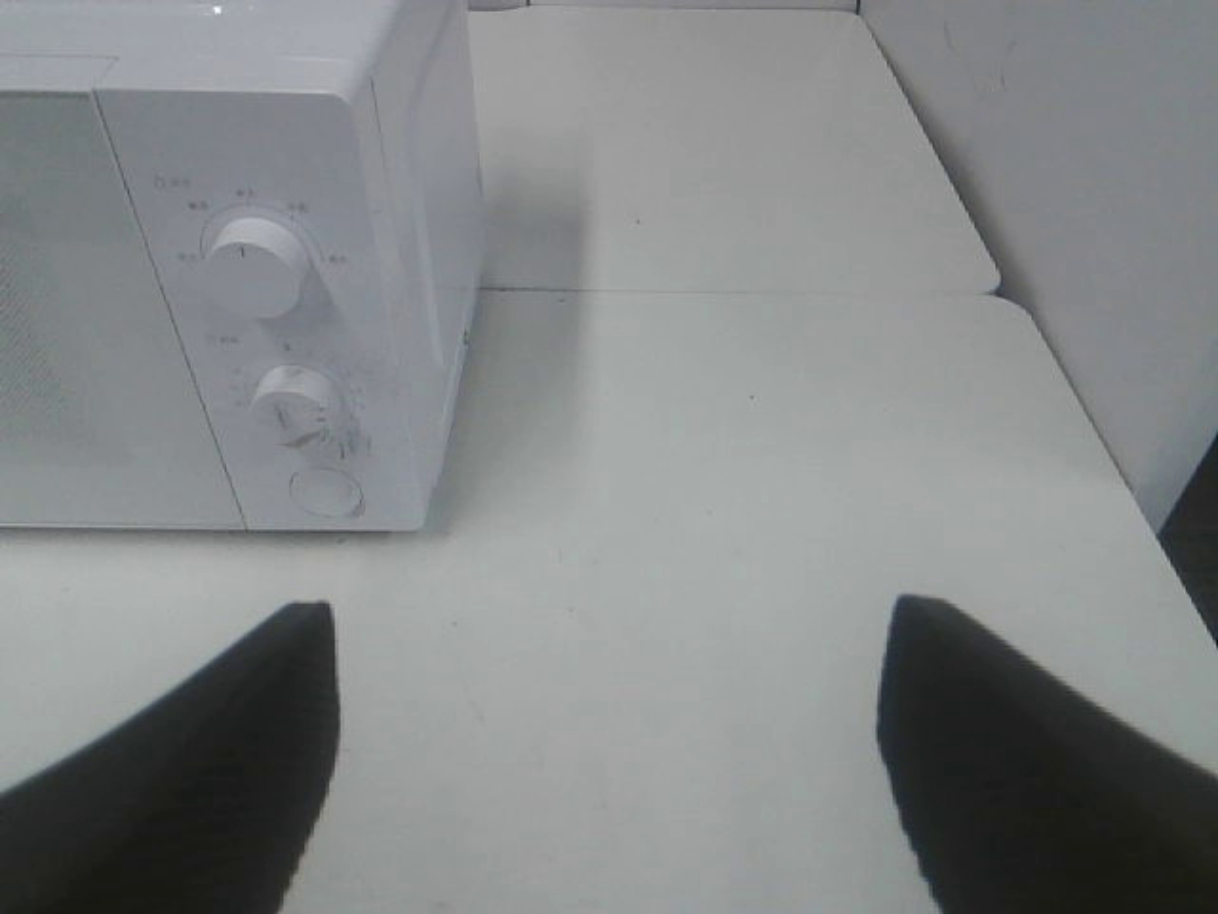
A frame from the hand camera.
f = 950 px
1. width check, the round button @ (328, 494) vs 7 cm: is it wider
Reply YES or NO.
NO.
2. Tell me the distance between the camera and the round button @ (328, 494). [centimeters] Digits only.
48
